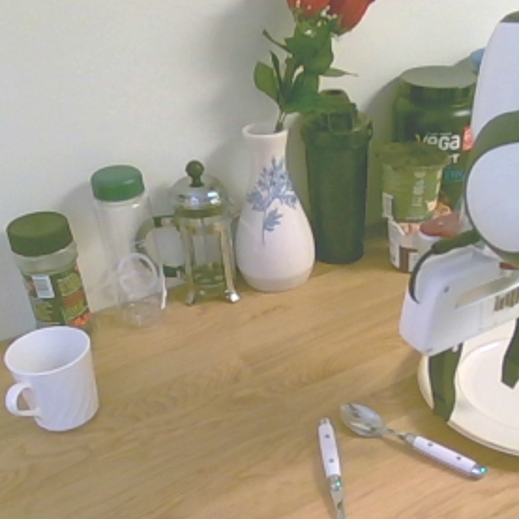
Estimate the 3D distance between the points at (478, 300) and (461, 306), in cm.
1.9
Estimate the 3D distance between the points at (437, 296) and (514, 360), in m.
0.18
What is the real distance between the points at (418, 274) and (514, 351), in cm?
18.9
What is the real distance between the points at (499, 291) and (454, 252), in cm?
6.3
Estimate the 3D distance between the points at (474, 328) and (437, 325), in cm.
4.8
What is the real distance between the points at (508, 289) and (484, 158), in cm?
19.9
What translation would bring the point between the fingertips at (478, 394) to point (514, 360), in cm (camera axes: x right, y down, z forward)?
3.5, -3.3, 0.0
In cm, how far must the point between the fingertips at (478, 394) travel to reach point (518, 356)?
5.2
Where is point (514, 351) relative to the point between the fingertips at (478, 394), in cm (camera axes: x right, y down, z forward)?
3.4, -4.2, -0.4
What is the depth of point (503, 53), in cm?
50.5
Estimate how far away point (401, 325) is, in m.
0.61
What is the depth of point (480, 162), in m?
0.44
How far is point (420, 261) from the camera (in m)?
0.56
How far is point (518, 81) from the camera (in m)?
0.50
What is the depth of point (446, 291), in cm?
57.5
